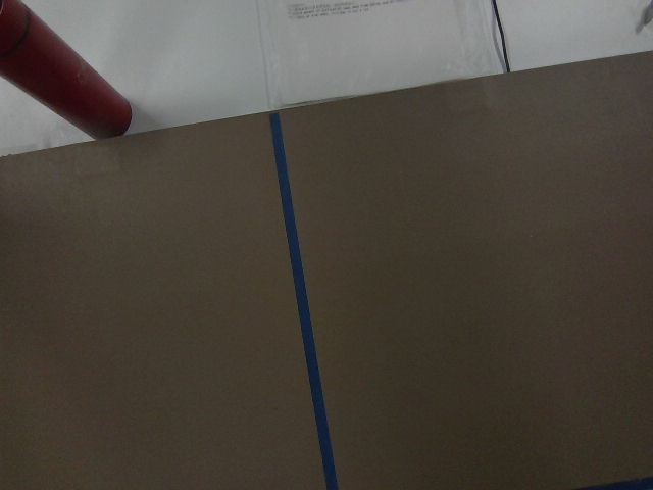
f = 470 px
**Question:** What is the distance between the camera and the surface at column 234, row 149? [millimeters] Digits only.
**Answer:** 464

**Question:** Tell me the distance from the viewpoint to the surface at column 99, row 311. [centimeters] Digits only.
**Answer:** 44.8

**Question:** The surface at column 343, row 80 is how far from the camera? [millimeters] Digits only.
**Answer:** 578

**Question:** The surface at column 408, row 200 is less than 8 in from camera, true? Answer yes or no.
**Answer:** no

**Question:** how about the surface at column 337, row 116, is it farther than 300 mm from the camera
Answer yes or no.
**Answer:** yes

